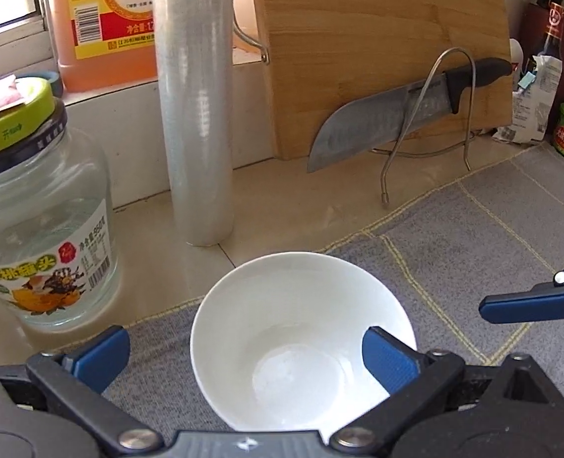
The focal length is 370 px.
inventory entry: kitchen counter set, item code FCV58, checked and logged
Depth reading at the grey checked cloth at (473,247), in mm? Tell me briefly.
The grey checked cloth at (473,247) lies at roughly 306 mm from the camera.
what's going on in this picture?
a gripper is reaching toward a white bowl on a grey cloth, with a jar, a roll of clear plastic, a cutting board and a knife around it on a counter.
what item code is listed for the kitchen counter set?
FCV58
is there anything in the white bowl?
no, the bowl is empty.
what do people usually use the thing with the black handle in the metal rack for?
it's a knife, normally used for chopping and slicing food.
